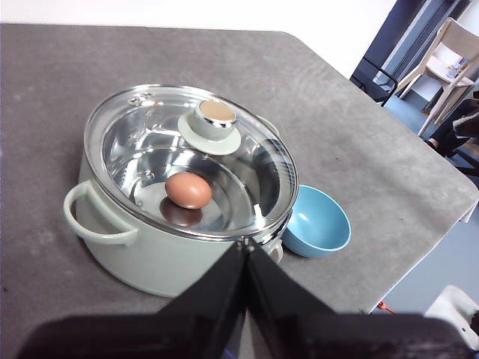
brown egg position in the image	(187, 191)
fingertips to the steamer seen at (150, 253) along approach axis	6.2 in.
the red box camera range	No red box visible.
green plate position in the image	Not in frame.
